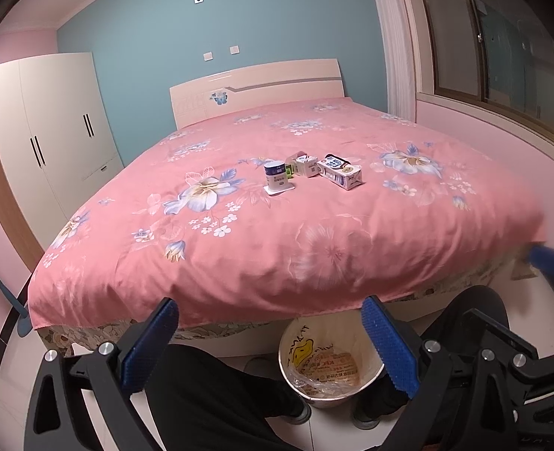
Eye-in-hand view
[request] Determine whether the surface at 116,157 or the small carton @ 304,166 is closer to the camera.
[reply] The small carton @ 304,166
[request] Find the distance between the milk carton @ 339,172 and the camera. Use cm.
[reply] 49.9 centimeters
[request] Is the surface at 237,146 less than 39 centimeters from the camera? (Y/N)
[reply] N
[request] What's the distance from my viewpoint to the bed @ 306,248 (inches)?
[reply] 15.1 inches
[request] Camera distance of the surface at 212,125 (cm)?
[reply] 172.8 centimeters
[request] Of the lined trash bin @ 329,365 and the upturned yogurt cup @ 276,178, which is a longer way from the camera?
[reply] The lined trash bin
